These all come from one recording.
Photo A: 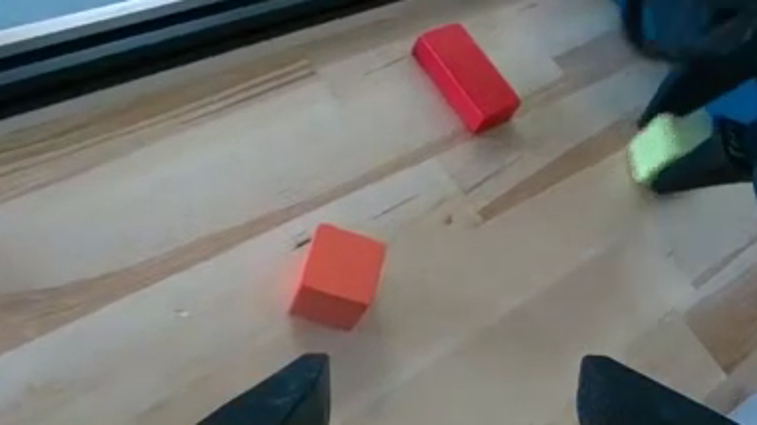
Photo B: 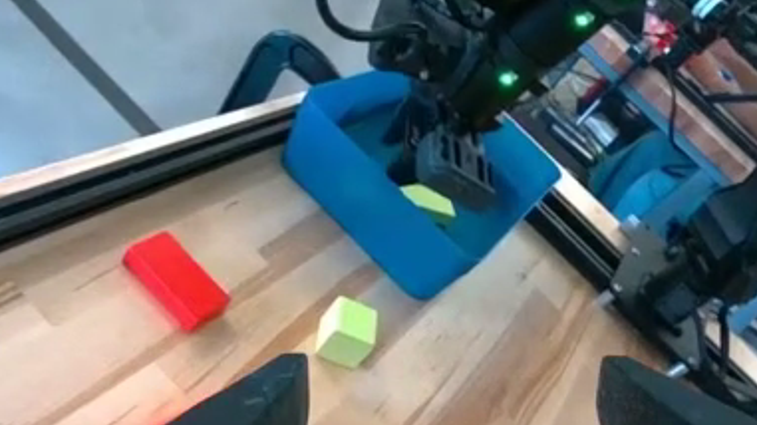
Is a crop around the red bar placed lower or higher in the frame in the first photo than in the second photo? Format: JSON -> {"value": "higher"}
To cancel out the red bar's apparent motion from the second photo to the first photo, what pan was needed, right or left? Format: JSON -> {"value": "right"}
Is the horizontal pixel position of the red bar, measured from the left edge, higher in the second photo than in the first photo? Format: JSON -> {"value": "no"}
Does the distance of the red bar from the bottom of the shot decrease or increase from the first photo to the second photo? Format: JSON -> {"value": "decrease"}
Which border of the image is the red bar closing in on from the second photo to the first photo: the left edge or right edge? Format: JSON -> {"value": "right edge"}
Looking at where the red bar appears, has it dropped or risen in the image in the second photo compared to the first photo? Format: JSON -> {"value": "dropped"}
